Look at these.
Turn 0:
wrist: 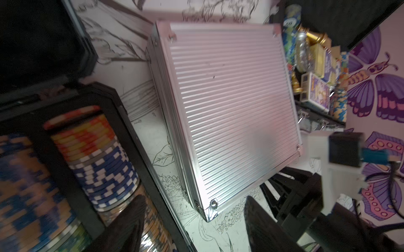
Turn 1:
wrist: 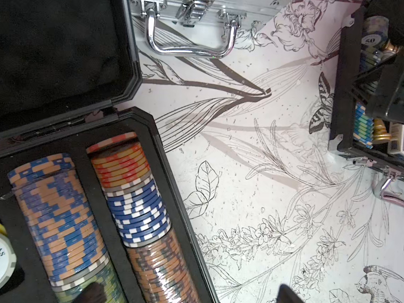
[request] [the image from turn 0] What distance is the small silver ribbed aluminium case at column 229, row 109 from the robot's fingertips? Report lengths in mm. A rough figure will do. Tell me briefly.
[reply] I estimate 113 mm.
